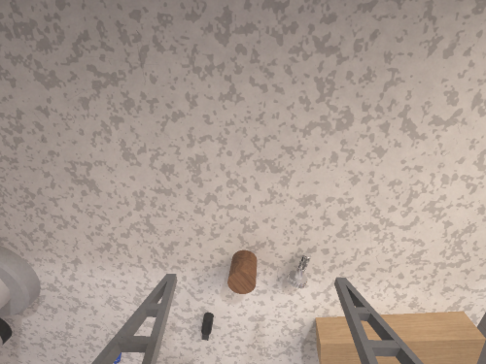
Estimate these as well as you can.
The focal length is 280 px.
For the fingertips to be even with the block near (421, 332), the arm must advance 6 cm.
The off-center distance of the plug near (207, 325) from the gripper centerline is 5 cm left.
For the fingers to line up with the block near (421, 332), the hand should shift 17 cm right.
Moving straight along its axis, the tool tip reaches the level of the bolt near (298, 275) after 9 cm.
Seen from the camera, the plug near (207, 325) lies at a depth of 31 cm.
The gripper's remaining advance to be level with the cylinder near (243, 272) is 7 cm.
